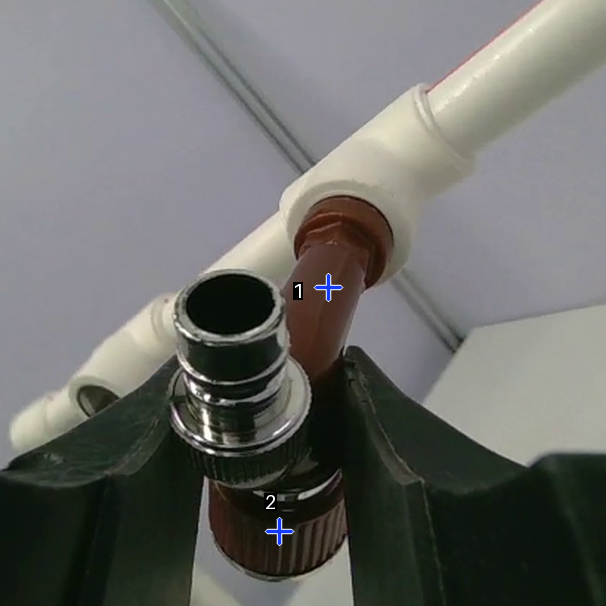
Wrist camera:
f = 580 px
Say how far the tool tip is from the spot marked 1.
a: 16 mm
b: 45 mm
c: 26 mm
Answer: c
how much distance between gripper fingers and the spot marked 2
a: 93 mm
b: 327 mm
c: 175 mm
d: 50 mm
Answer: d
